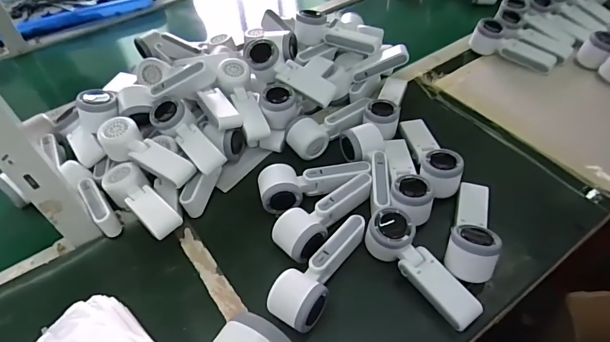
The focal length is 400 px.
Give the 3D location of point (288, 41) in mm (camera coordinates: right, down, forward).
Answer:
(-30, -230, 712)

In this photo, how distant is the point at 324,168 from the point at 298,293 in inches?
7.83

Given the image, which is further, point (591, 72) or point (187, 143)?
point (591, 72)

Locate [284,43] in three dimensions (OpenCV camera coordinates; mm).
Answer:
(-36, -226, 712)

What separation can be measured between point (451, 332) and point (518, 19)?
67.1 cm

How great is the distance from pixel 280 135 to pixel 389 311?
0.32 meters

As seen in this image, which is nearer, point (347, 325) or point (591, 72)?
point (347, 325)

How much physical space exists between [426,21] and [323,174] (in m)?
0.78

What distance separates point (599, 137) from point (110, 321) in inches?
32.38

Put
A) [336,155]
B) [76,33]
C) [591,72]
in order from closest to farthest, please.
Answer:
[336,155], [591,72], [76,33]

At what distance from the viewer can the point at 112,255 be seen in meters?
0.55

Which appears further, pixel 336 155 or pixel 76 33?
pixel 76 33

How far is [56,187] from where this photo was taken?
1.615ft

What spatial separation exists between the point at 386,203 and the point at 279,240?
0.16m

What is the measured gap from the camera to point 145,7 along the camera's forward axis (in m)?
1.09

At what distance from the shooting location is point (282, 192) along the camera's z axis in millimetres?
560

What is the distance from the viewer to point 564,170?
61.2cm

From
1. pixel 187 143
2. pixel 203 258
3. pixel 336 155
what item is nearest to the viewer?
pixel 203 258

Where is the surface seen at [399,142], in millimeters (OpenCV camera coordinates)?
(154, -45, 644)

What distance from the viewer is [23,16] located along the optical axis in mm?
1031

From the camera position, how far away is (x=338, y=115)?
2.157ft

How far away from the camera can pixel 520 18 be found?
82.4 cm

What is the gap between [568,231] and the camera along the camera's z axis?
51.6 cm
